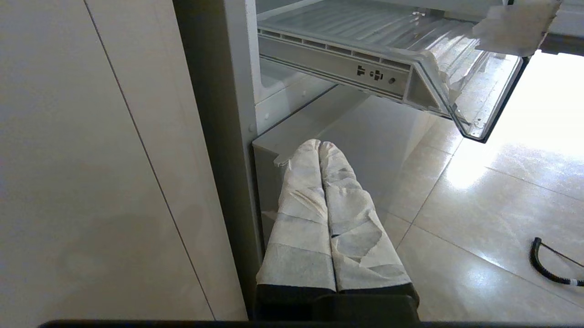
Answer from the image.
need distance the fridge at (214, 114) to the pale cabinet at (91, 160)
[1] 10.8 centimetres [2] 24.6 centimetres [3] 7.2 centimetres [4] 16.3 centimetres
4

Which is closer to the camera if you compare the spot at pixel (201, 173) and the pale cabinet at (91, 160)?
[1] the spot at pixel (201, 173) [2] the pale cabinet at (91, 160)
2

What distance is the tiled floor at (492, 205) from the camera at?
[1] 139.2 centimetres [2] 273.4 centimetres
1

what depth is the spot at pixel (466, 308) at
[1] 62.0 centimetres [2] 105.8 centimetres
2

From this vantage point, how far off is the fridge at (214, 114)?
[1] 37.9 centimetres [2] 74.3 centimetres
1

What's the as-the-crow-flies distance from the tiled floor at (492, 205) to the spot at pixel (466, 308)?
[1] 56.8 centimetres [2] 103.7 centimetres
1

